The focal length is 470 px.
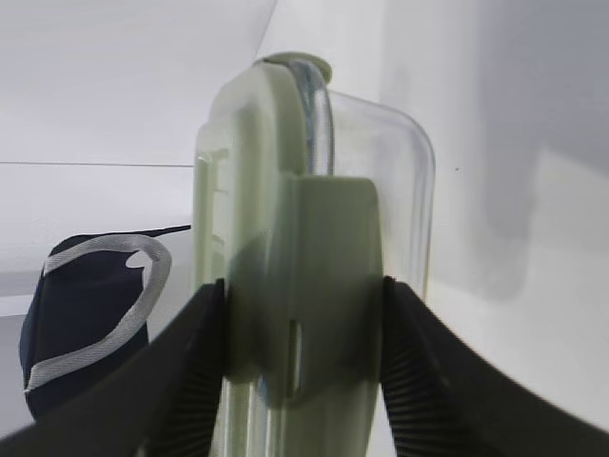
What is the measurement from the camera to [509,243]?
193 mm

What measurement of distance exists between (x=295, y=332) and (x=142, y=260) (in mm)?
371

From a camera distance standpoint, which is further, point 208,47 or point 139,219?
point 139,219

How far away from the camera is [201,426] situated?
8.9 cm

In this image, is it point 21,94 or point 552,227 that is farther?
point 21,94

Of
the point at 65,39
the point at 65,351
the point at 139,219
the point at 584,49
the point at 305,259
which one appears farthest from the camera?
the point at 139,219

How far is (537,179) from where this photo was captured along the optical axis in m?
0.180

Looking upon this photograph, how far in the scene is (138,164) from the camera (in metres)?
0.748

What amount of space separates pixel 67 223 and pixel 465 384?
967 millimetres

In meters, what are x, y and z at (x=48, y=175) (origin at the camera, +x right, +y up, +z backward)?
(-0.397, 0.054, -0.722)

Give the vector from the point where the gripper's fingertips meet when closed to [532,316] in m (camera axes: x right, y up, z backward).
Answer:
(0.089, -0.016, -0.061)

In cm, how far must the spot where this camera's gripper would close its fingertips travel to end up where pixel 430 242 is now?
13.7

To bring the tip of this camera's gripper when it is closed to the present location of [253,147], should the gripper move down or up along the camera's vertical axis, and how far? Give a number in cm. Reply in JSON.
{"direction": "up", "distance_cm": 4.1}

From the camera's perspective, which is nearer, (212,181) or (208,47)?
(212,181)

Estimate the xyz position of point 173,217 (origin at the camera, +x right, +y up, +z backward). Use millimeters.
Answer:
(-282, -14, -988)

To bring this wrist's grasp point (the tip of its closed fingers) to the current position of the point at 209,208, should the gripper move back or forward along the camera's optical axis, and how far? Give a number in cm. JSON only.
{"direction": "forward", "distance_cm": 4.6}

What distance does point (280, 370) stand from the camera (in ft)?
0.341

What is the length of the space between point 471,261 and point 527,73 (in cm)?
8.3

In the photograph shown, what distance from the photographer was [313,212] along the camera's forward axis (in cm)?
10.4

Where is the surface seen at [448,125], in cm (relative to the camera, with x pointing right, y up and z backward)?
(6.9, 4.2, -22.8)

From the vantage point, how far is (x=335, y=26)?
1.131 feet

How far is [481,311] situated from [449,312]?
0.022 meters

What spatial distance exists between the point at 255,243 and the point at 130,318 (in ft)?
0.983

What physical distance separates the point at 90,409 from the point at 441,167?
0.200m

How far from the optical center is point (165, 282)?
386 mm

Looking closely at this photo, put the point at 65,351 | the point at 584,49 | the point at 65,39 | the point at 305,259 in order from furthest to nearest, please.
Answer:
the point at 65,39 > the point at 65,351 > the point at 584,49 > the point at 305,259

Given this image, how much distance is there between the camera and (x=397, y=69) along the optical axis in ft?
0.882
